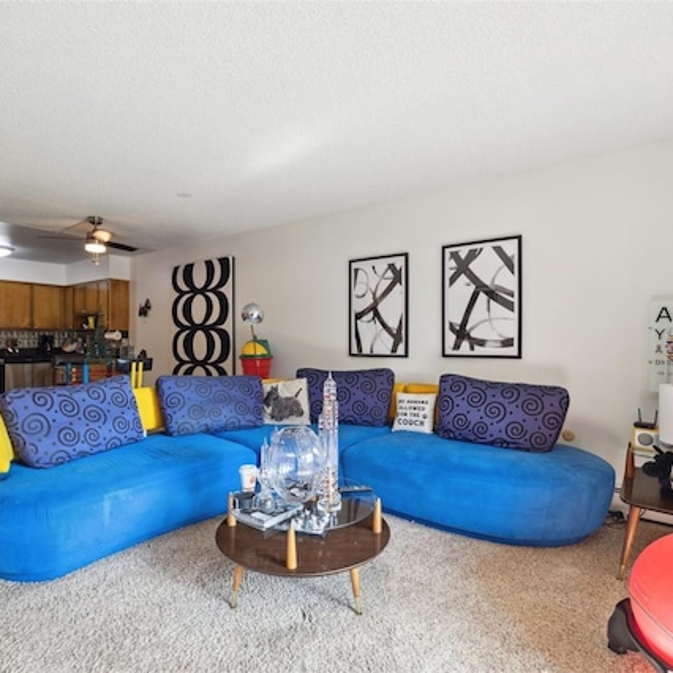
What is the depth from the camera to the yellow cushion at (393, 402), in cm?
351.2
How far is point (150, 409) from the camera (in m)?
3.27
